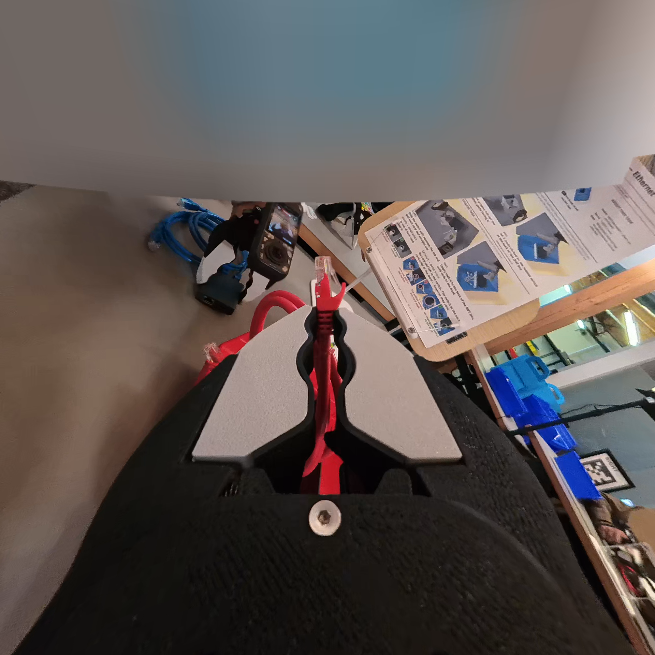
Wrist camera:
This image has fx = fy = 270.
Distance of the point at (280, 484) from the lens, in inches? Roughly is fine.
About 12in.
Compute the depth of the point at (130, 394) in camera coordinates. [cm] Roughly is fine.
Depth: 27cm.
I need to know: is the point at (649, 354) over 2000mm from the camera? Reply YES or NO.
YES
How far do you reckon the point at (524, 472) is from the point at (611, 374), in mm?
Somewhere around 4263mm.
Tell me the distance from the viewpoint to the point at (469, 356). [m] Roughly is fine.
The camera is 1.84m from the point at (469, 356).
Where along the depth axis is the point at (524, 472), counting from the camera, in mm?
Estimated at 61mm.
